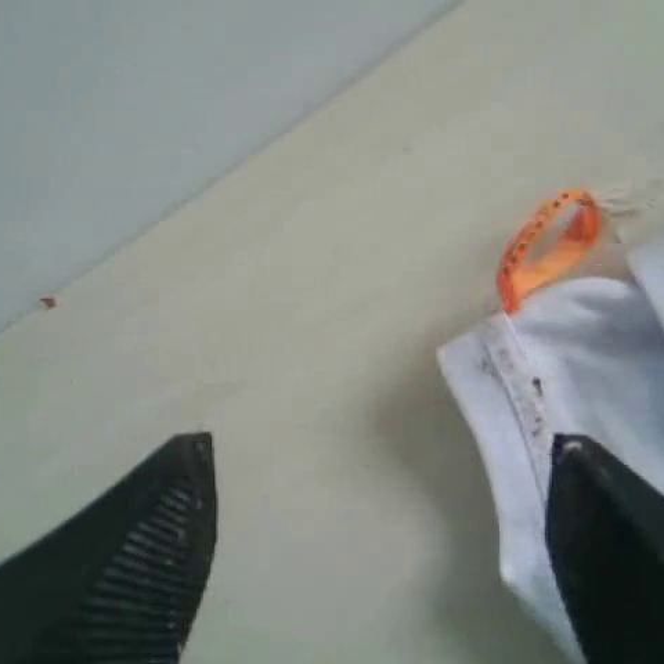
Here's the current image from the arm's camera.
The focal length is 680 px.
How big is the gap between the gripper tips and the orange tag, in centimetres? No need to be exact. Tell me briefly.
Straight-line range from the fingertips to the orange tag: 14 cm.
